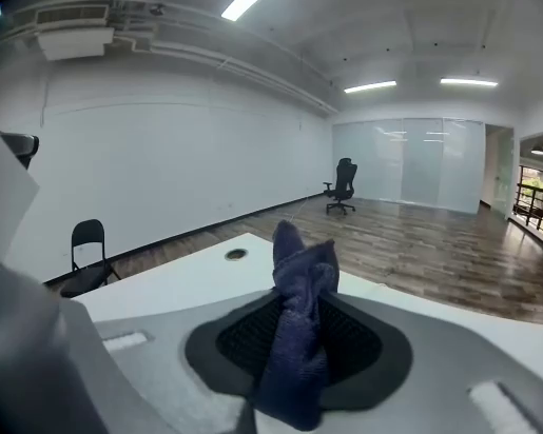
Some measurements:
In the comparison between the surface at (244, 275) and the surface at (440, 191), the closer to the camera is the surface at (244, 275).
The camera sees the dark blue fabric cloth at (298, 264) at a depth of 0.10 m.
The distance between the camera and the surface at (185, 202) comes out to 2.36 m.
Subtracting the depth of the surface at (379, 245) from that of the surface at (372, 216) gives 0.95 m.
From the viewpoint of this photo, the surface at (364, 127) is 3.38 m away.
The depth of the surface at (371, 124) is 3.22 m.
